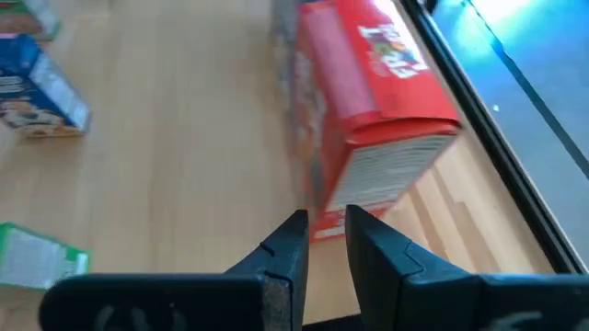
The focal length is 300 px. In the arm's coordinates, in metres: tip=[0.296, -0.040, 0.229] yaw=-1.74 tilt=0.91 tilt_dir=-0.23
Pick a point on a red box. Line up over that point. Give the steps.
Red box: at (369, 109)
Going straight down, the gripper lands at: (293, 301)
Error right in the picture ≈ 0.009 m
Error up in the picture ≈ 0.024 m
Picture right, in the arm's axes = (cos(yaw), sin(yaw)) = (cos(-1.74), sin(-1.74)) = (-0.168, -0.986)
Picture up, in the arm's axes = (-sin(yaw), cos(yaw)) = (0.986, -0.168)
Move = error right × picture right + error up × picture up = 0.009 × (-0.168, -0.986) + 0.024 × (0.986, -0.168) = (0.022, -0.013) m
New position = tip + move = (0.296, -0.040) + (0.022, -0.013) = (0.318, -0.053) m
Distance to move = √(0.022² + (-0.013)²) = 0.026 m
Already lined up (within 0.02 m)? 0.026 ≥ 0.02, so no
